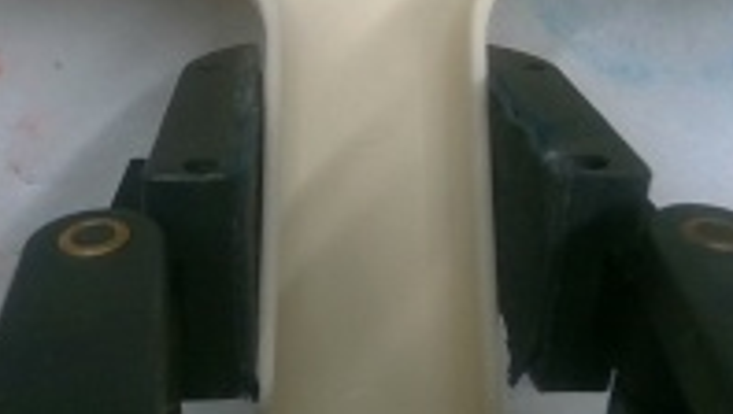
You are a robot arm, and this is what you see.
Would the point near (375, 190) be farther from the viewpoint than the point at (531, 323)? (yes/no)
Yes.
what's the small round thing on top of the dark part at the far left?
a brass-coloured ring, likely a pivot bushing
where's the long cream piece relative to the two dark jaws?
The cream piece is between the two dark jaws.
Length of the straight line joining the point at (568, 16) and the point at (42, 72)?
Roughly 7.3 centimetres.
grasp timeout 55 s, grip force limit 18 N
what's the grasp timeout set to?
The grasp timeout is 55 s.
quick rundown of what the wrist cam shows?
Two dark gripper jaws sit on either side of a long, smooth cream piece with raised edges that flares out at the top. Behind it is a pale surface with faint reddish and bluish marks. The image is a bit blurry.
